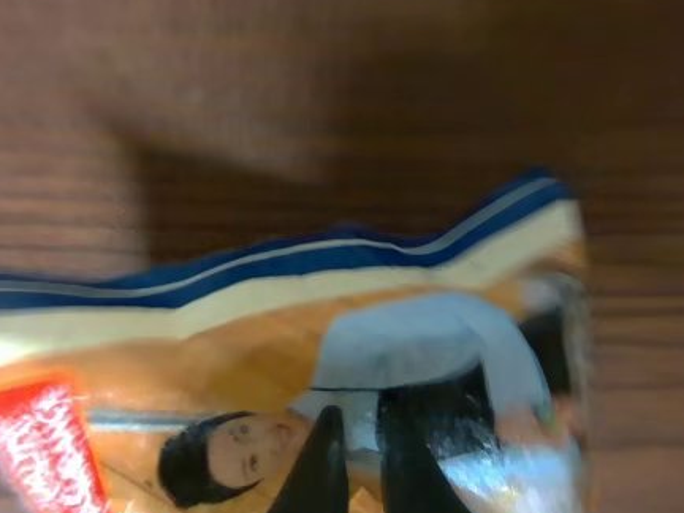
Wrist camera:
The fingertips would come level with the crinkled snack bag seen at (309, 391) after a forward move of 0.005 meters.
